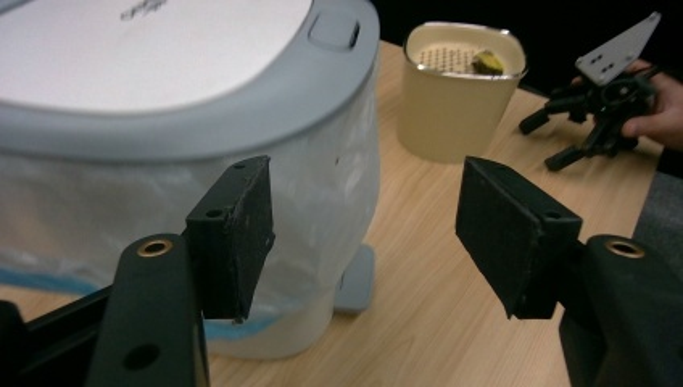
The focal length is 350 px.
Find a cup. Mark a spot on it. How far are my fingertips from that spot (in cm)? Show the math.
Where the fingertips would meet: pixel (372, 199), depth ≈ 11.2 cm
Cup: pixel (456, 97), depth ≈ 39.6 cm
Forward = object depth - fingertip depth = 39.6 - 11.2 = 28.4 cm
Right of the fingertips ≈ 12.1 cm
Down from the fingertips ≈ -11.1 cm
Straight-line distance = √(forward² + right² + down²) = √(28.4² + 12.1² + (-11.1)²) = 32.8 cm
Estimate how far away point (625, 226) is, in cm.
40.0
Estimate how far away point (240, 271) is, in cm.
8.2
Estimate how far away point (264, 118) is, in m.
0.126
